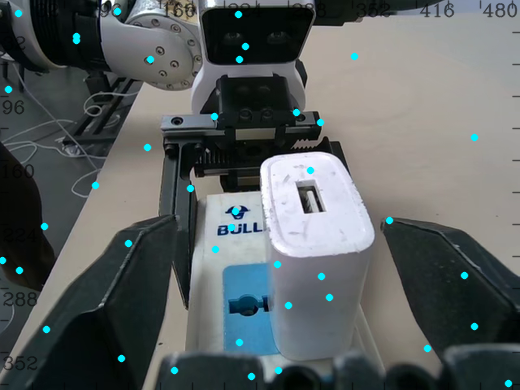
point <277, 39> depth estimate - 14 centimetres
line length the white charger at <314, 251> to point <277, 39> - 10 centimetres
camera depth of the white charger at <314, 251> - 7 centimetres
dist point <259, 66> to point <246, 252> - 9 centimetres
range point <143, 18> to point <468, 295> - 22 centimetres
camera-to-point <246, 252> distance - 13 centimetres
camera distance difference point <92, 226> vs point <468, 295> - 12 centimetres
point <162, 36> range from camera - 20 centimetres
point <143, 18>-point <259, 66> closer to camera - point <259, 66>
